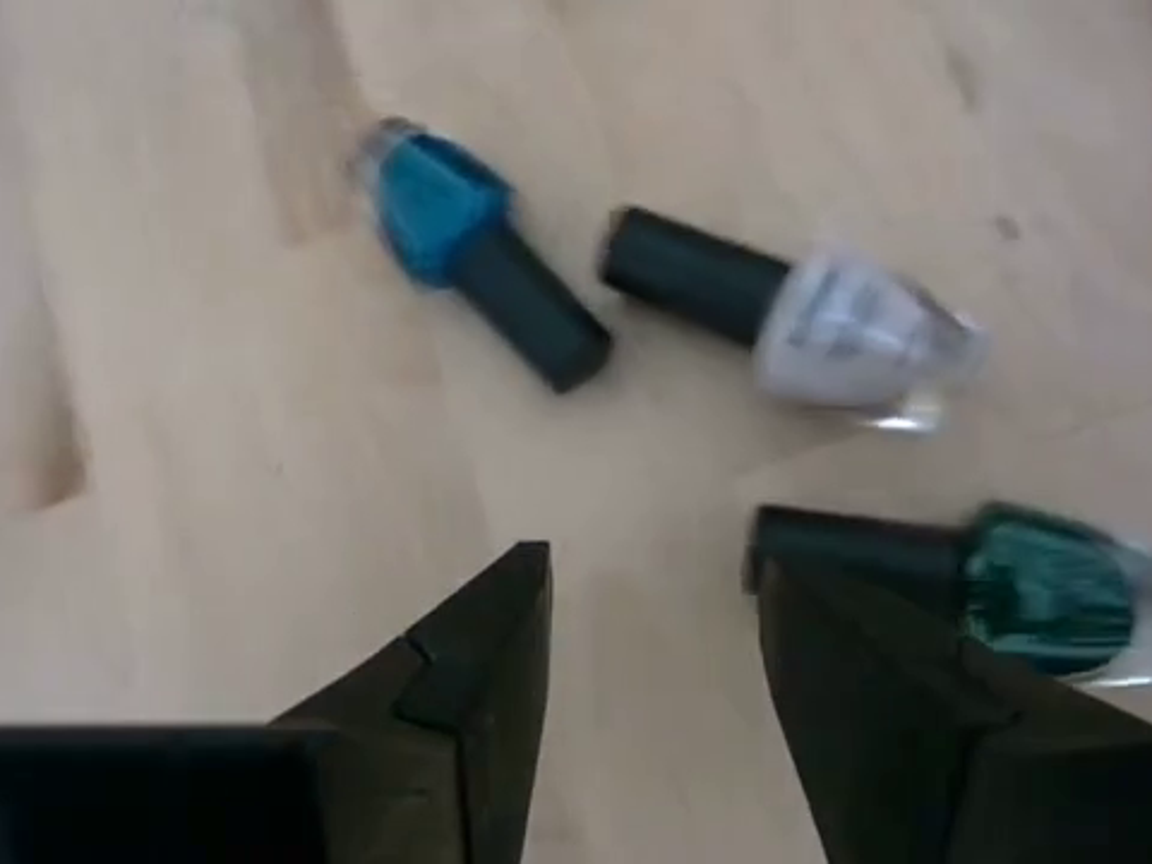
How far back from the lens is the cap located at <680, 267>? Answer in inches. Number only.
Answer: 5.2
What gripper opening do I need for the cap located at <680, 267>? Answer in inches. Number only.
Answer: 0.6
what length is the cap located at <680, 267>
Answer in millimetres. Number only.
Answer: 30
